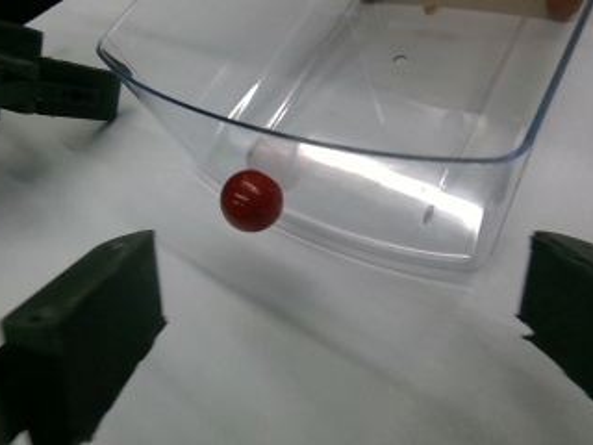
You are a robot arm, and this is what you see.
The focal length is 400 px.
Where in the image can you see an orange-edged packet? I can't tell, because I don't see any orange-edged packet.
